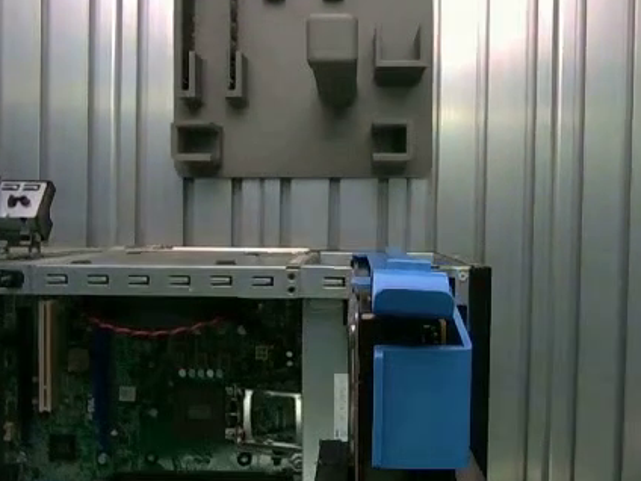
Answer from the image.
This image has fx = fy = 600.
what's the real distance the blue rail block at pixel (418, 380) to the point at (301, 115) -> About 38.7 cm.
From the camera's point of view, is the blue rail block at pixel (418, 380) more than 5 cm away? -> Yes.
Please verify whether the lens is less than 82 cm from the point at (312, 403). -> Yes.
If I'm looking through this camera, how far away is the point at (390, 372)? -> About 11.8 cm.
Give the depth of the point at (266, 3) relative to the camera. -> About 47.8 cm.
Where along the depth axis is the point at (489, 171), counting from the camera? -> About 47.9 cm.
